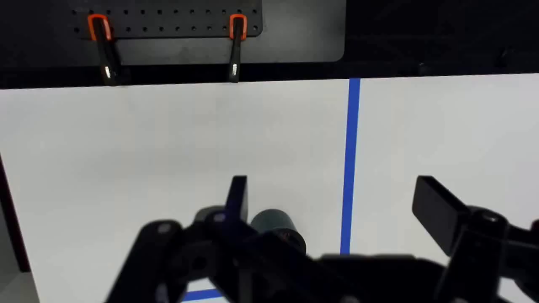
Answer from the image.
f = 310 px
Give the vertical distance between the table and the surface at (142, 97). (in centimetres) ~0.0 centimeters
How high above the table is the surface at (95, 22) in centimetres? ~2.1 centimeters
